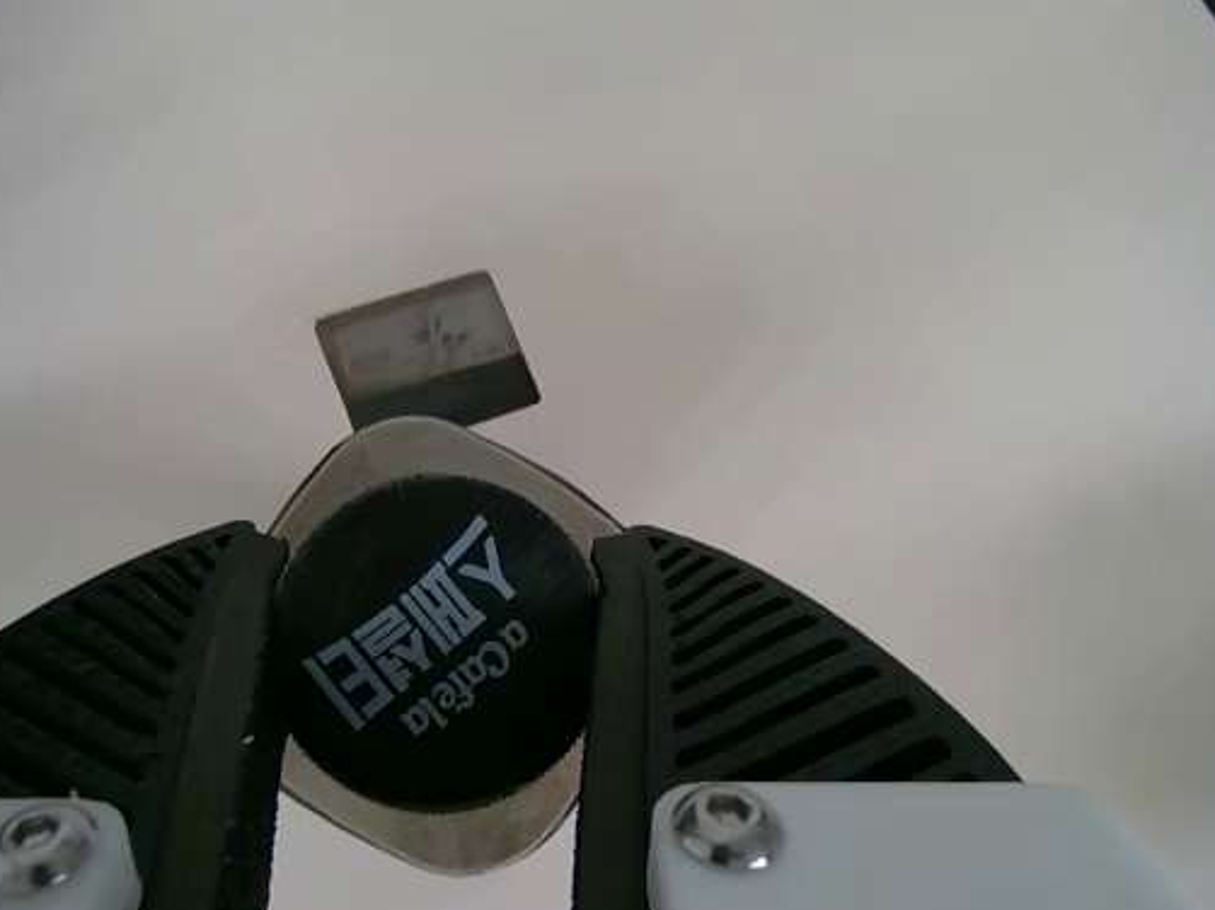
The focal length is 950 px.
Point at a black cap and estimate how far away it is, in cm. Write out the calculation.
Location: (439, 603)
Edges: (420, 808), (445, 478)
Apparent span = √((445 − 420)² + (808 − 478)²) = 331 px
Physical span ≈ 3.8 cm
Depth = focal length × physical span ÷ apparent span = 950 × 3.8 ÷ 331 = 10.9 cm
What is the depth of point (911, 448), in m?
0.323
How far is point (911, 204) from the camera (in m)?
0.354
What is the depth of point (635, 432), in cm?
31.2
